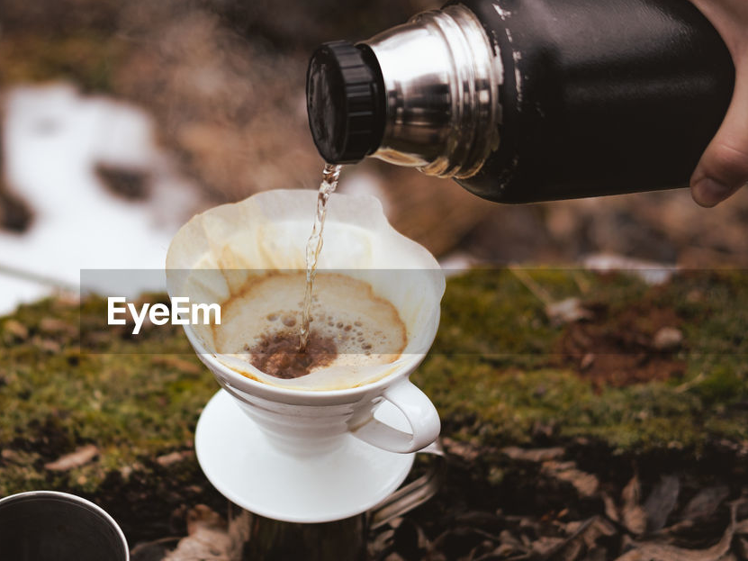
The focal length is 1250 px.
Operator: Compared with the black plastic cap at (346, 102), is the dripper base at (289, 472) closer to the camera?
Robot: No.
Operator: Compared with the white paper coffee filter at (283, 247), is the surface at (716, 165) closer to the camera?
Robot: Yes.
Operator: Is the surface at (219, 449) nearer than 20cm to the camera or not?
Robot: No.
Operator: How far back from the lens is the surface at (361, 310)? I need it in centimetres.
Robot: 55cm.
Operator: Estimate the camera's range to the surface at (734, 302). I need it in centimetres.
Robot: 72cm.
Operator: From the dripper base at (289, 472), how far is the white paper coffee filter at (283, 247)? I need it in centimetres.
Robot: 10cm.
